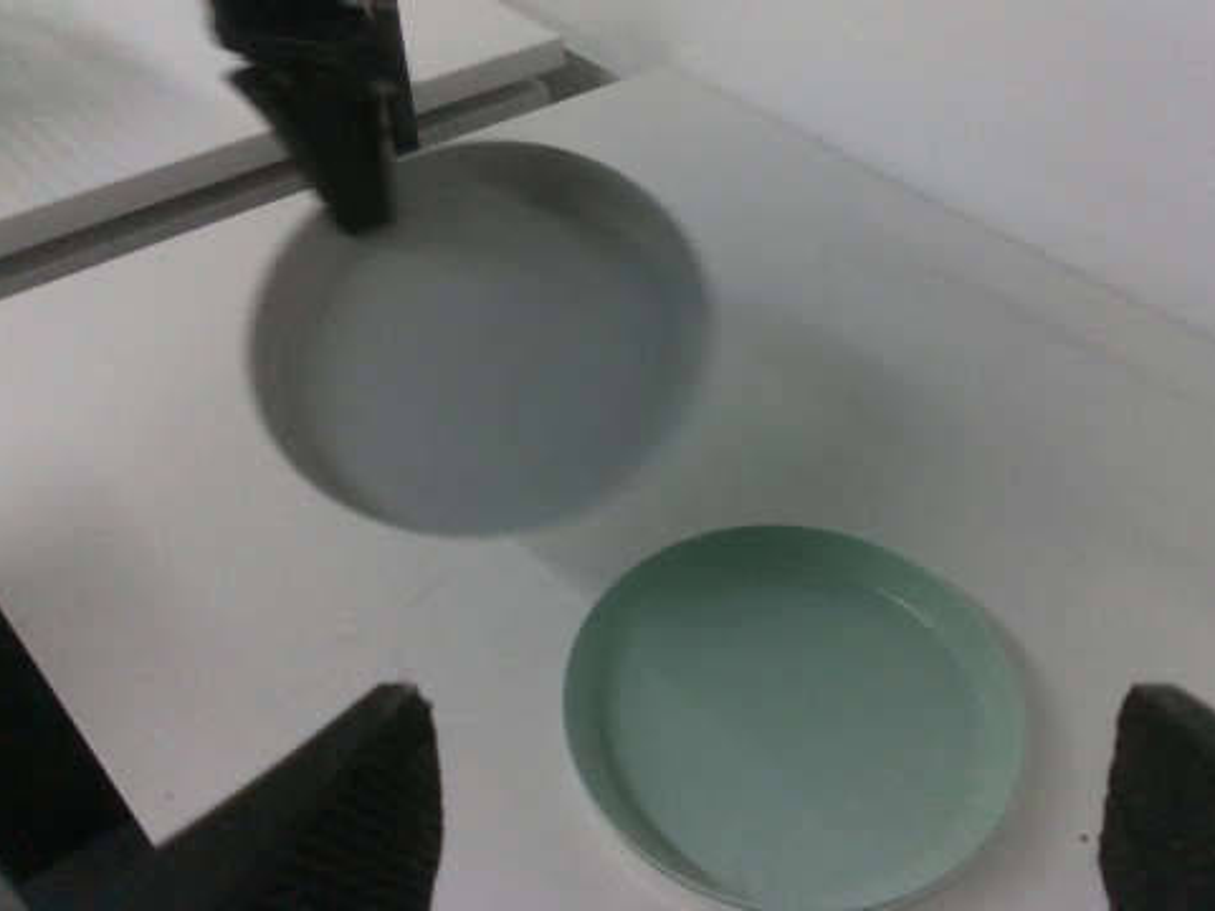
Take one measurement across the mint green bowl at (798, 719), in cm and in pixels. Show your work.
Real size ≈ 17.9 cm
Edge pixels: (565, 718), (1021, 718)
Apparent size = 1021 - 565 = 456 px
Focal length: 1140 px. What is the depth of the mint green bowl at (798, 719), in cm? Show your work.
Depth = focal length * real size / apparent size = 1140 * 17.9 / 456 = 44.8 cm
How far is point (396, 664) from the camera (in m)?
0.481
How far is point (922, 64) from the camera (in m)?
0.753
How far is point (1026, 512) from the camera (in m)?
0.559
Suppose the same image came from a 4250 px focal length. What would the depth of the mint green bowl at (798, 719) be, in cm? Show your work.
Depth = focal length * real size / apparent size = 4250 * 17.9 / 456 = 166.8 cm
